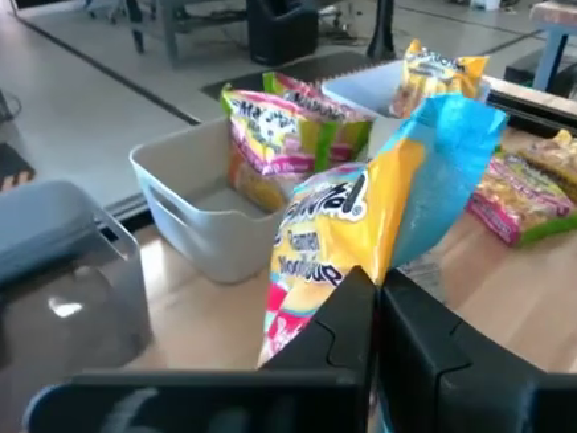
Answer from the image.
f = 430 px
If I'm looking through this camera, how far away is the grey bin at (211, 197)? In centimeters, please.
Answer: 46.4 cm
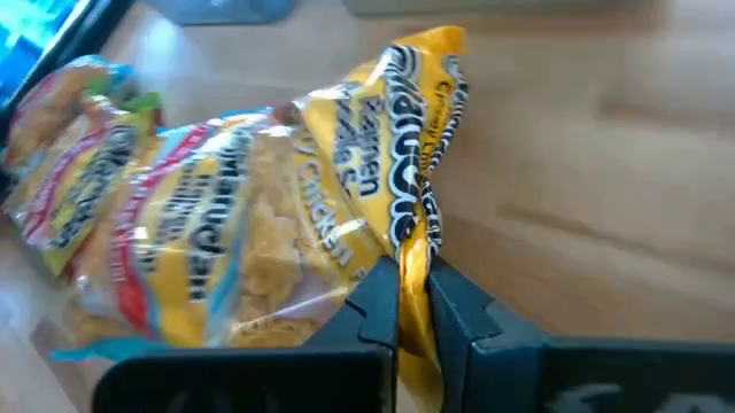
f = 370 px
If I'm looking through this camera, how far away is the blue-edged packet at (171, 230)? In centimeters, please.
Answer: 16.6 cm
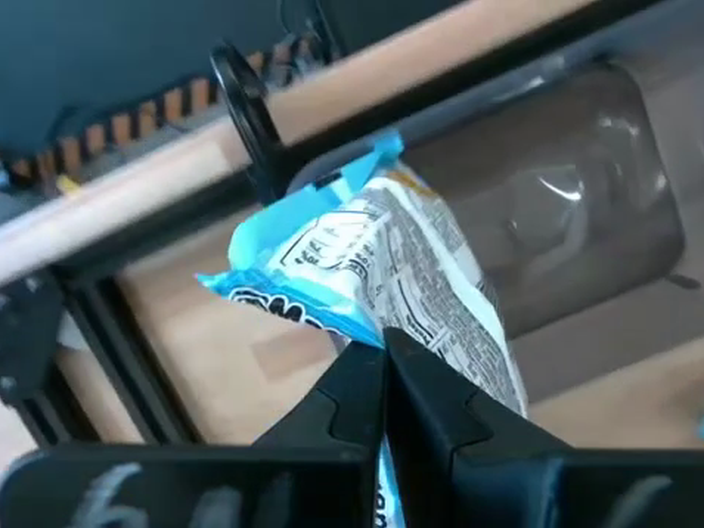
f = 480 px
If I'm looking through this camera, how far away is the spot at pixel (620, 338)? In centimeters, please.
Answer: 27.0 cm
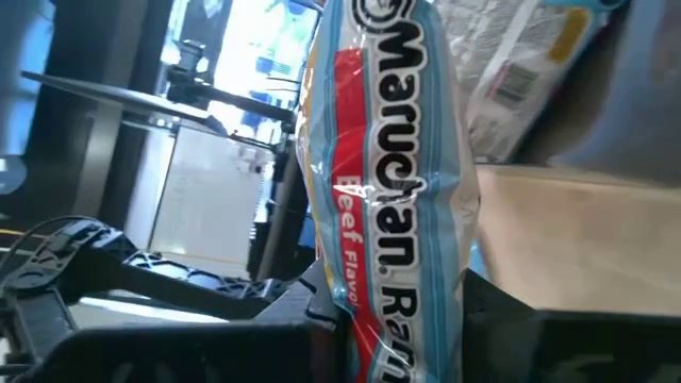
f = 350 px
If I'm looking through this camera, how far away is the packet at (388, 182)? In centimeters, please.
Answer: 5.6 cm
